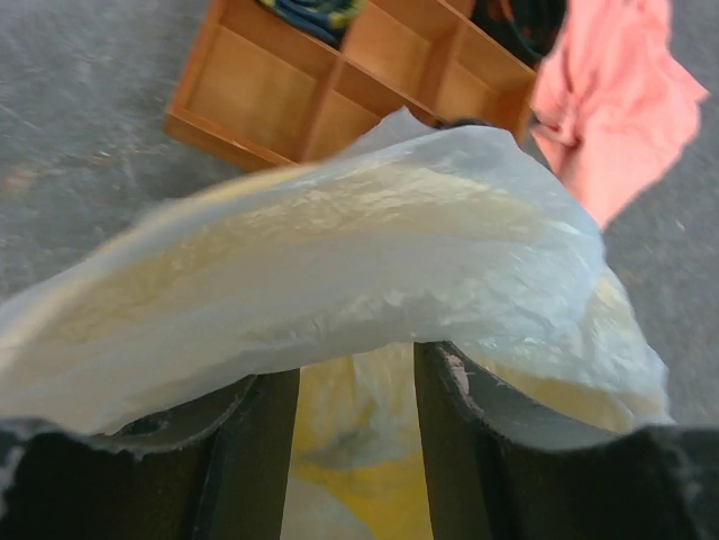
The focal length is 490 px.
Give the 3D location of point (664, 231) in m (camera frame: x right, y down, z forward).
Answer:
(0.371, -0.047, 0.585)

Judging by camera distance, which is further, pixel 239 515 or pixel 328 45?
pixel 328 45

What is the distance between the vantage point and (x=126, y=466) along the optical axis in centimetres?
4.4

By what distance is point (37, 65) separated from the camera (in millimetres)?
293

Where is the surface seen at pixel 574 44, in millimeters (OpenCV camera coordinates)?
(210, -220, 471)

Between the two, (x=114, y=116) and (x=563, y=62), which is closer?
(x=114, y=116)

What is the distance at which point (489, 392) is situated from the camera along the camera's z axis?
0.090 meters

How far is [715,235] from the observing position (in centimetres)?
63.7

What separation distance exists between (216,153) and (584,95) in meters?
0.363

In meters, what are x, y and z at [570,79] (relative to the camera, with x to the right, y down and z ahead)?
(0.208, -0.188, 0.476)

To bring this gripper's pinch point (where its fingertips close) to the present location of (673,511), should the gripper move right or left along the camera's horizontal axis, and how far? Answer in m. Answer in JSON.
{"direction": "right", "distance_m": 0.022}

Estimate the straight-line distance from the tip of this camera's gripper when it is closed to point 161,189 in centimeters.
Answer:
23.2

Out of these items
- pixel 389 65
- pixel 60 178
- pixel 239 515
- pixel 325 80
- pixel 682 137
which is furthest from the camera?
pixel 682 137

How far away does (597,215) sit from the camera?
1.597 feet

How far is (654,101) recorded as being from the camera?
0.501 meters

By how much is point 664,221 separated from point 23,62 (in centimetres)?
64.8

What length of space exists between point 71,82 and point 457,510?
1.094 feet

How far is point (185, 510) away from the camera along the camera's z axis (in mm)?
57

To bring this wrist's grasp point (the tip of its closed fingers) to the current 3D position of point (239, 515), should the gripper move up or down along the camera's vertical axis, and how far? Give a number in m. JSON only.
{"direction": "down", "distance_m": 0.019}

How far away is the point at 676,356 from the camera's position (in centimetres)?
60.2

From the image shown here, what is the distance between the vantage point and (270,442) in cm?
9.9

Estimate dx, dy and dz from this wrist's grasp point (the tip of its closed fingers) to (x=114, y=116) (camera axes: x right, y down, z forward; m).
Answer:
(-0.157, -0.118, 0.163)

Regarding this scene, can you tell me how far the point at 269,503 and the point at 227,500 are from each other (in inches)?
1.31

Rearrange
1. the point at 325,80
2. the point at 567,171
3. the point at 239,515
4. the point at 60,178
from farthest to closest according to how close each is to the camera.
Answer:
the point at 567,171
the point at 325,80
the point at 60,178
the point at 239,515

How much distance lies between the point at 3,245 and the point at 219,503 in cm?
29.8

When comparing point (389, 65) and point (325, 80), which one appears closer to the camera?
point (325, 80)

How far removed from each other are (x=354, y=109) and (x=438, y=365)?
12.44 inches
